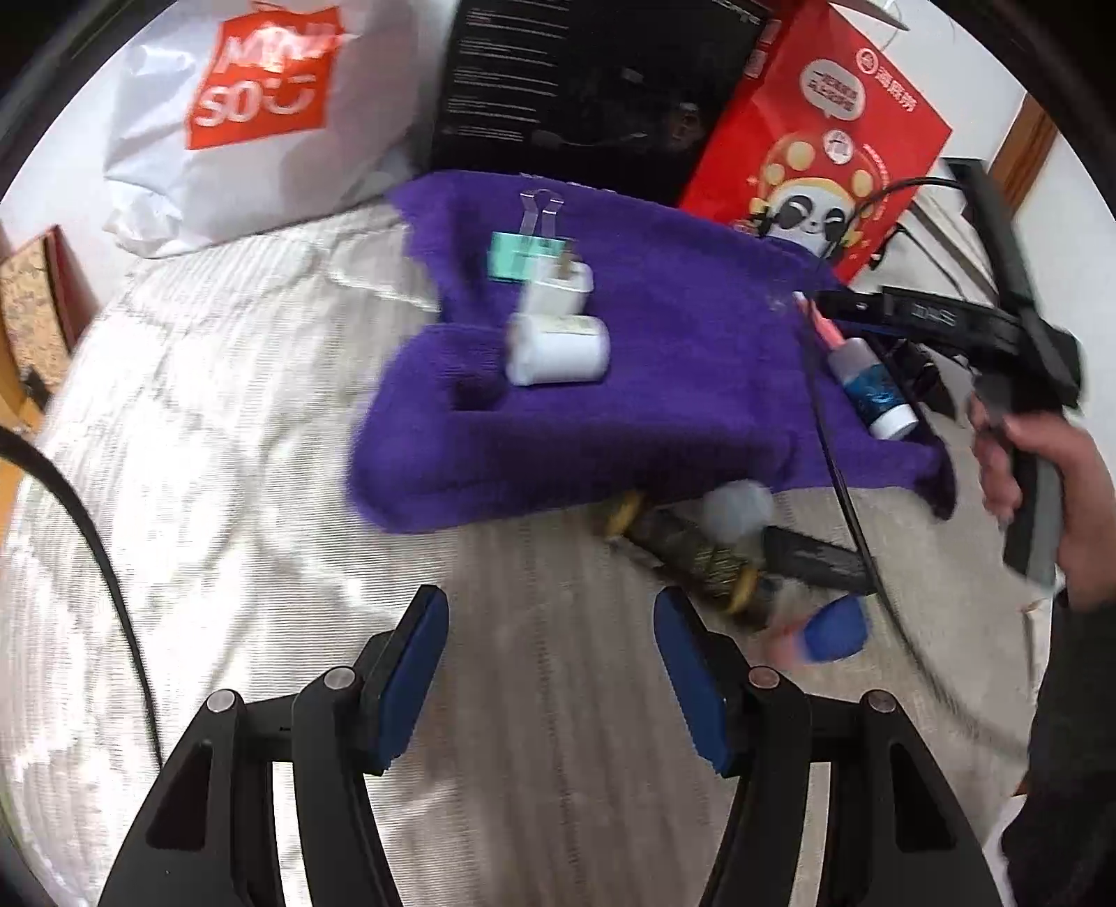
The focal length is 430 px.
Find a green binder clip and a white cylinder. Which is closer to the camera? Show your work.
Green binder clip: pixel (513, 253), depth ~ 20.1 cm
White cylinder: pixel (548, 347), depth ~ 15.8 cm
Depths: 15.8 < 20.1
Answer: white cylinder
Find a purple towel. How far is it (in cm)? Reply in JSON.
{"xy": [699, 401], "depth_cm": 20.0}
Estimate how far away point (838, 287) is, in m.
0.29
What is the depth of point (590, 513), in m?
0.16
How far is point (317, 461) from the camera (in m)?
0.14
